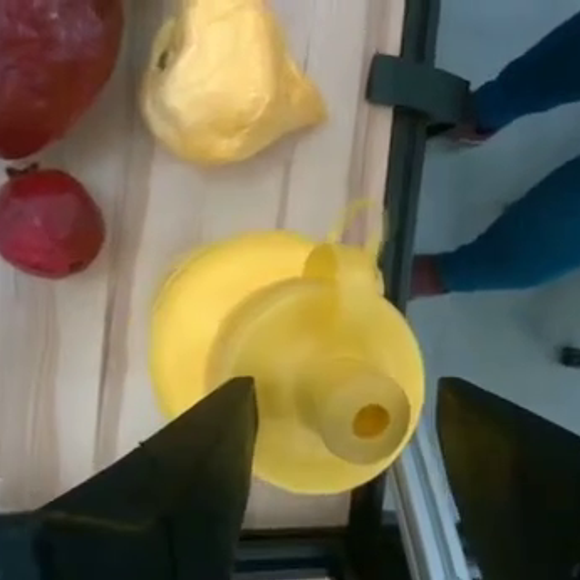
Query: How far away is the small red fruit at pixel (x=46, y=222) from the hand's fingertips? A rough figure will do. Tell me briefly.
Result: Looks like 17 centimeters.
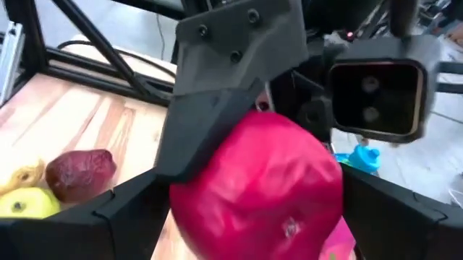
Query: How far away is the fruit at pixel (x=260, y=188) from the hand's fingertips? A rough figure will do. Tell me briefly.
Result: Looks like 4 centimeters.
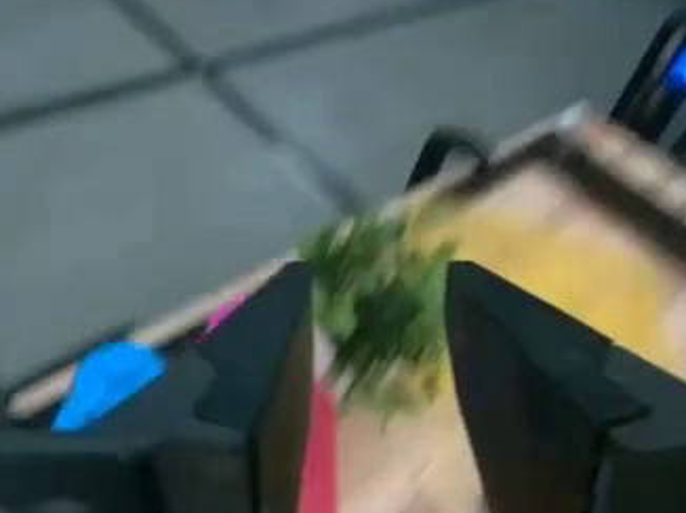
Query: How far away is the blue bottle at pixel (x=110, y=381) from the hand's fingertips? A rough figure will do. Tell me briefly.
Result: Looks like 27 centimeters.
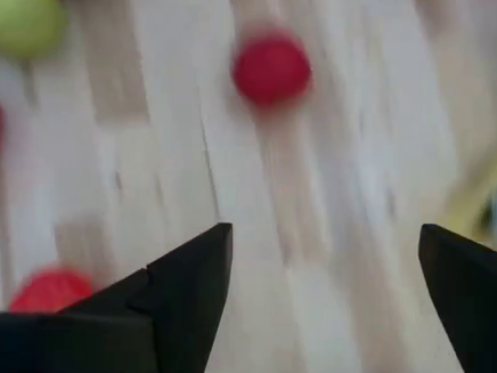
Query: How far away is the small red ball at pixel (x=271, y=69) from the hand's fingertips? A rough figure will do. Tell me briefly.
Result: Looks like 21 centimeters.
